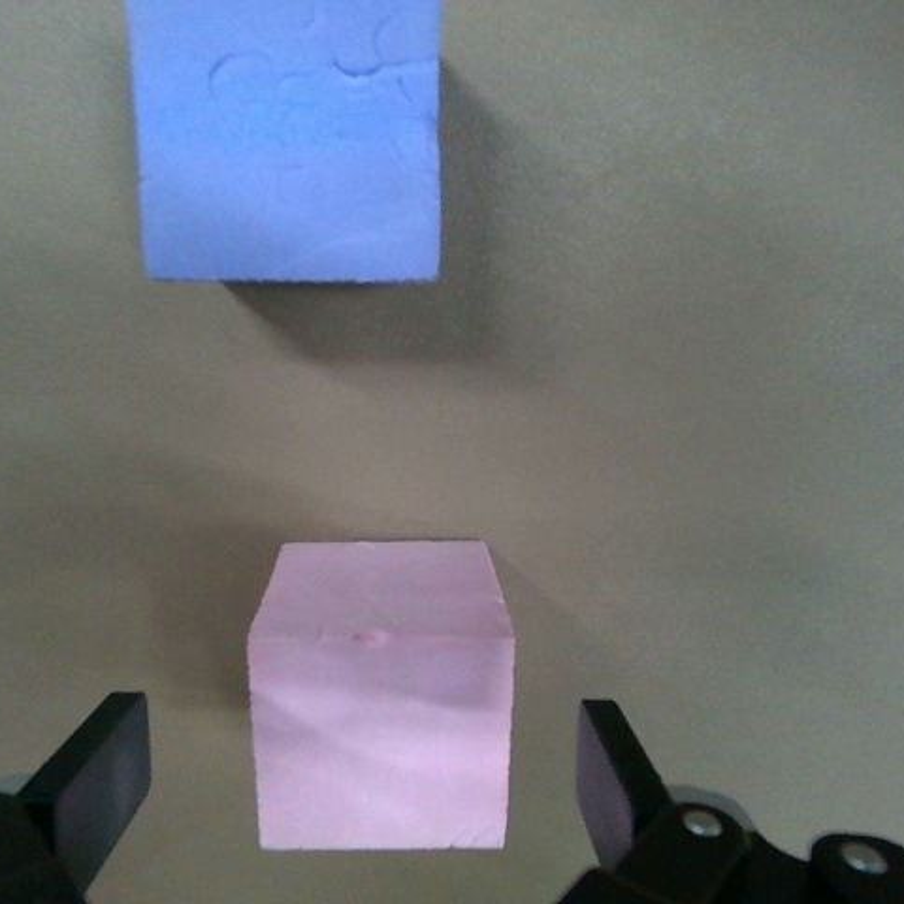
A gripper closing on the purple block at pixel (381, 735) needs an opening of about 6 centimetres.
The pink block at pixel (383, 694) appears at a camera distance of 16 centimetres.
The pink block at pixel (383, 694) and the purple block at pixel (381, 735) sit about 1 centimetre from each other.
